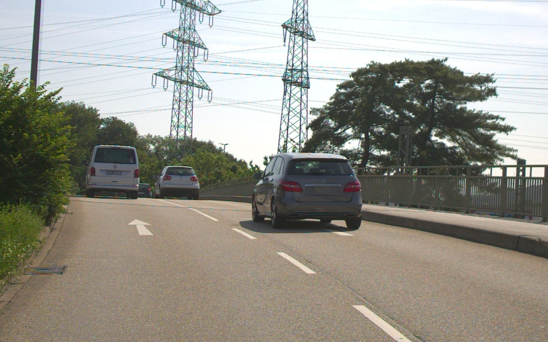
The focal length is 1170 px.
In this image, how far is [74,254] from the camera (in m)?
17.0

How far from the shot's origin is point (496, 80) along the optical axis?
218 ft

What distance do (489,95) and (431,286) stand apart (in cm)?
5219

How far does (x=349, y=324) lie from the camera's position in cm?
1037

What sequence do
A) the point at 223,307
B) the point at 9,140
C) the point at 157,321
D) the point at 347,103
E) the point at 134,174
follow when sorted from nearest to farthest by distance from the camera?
the point at 157,321 < the point at 223,307 < the point at 9,140 < the point at 134,174 < the point at 347,103

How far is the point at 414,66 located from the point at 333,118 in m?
5.57

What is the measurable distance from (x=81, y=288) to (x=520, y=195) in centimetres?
1590

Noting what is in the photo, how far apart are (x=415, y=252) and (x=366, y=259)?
1.63 meters

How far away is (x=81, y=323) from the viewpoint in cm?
1033

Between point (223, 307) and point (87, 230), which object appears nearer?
point (223, 307)

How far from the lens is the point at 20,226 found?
1349 centimetres

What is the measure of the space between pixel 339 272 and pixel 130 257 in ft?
11.2

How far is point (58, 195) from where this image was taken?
21763 mm

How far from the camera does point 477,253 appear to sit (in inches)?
692

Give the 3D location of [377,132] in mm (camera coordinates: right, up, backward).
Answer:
(5752, 2115, -64590)

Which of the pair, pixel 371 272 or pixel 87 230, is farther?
pixel 87 230

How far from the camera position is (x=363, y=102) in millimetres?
66134

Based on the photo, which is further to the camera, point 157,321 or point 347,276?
point 347,276

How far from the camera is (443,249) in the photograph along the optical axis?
1846cm

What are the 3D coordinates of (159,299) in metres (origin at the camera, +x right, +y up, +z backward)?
(-1.17, -1.31, -11.94)

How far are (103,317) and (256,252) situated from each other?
273 inches

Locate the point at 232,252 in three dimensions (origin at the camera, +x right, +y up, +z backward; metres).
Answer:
(-0.62, -1.22, -17.58)

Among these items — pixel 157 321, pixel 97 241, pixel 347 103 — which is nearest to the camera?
pixel 157 321
